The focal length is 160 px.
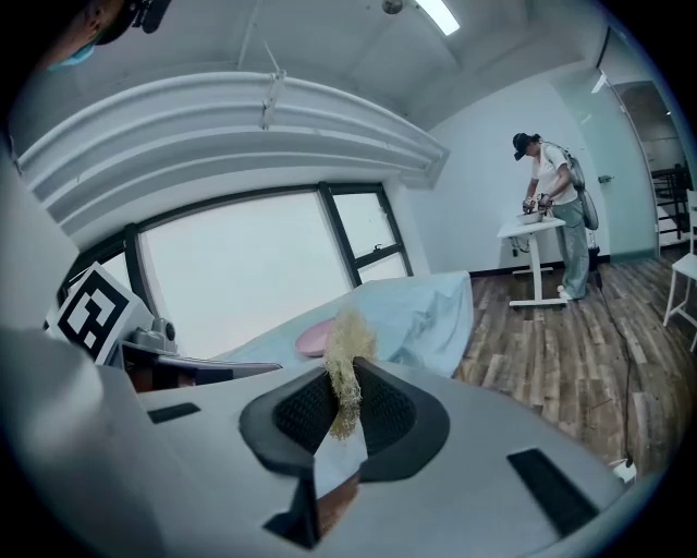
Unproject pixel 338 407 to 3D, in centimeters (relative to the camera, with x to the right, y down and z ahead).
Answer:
(-0.6, 8.6, 9.3)

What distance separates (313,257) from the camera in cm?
145.2

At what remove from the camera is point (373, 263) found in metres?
1.758

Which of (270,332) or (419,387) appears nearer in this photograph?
(419,387)

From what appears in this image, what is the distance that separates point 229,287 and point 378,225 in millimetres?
1634

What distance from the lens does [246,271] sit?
3.780 feet

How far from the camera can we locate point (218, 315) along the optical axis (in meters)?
1.009

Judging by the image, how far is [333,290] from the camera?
152.8 cm

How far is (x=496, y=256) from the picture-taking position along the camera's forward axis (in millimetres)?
1851

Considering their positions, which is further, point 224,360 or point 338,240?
point 338,240

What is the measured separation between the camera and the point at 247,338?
1.099 metres

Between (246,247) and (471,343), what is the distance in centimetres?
197.7

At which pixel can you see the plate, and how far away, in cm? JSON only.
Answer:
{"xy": [313, 340], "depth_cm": 58.5}

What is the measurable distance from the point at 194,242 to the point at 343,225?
1.313 meters

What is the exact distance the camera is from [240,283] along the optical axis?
3.666ft

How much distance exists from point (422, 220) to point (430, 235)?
0.780 ft

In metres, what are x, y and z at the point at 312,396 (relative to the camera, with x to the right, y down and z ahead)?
(-0.017, 0.059, 0.071)

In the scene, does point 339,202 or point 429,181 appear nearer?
point 339,202
